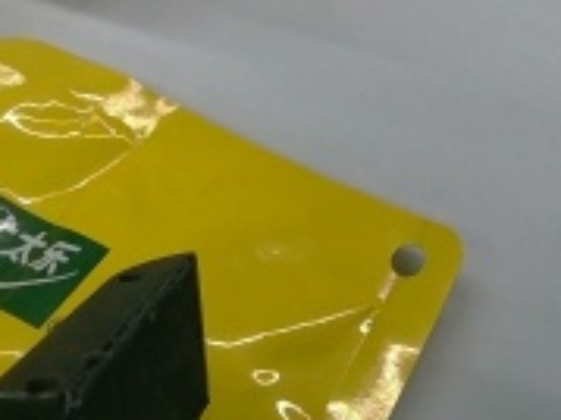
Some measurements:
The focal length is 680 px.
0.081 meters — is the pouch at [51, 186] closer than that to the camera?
no

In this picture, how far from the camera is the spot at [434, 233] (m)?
about 0.134 meters

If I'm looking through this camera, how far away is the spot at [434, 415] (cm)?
about 12.2 centimeters

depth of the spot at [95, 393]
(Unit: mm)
about 66 millimeters

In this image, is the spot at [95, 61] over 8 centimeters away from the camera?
yes

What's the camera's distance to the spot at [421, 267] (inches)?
about 5.2 inches

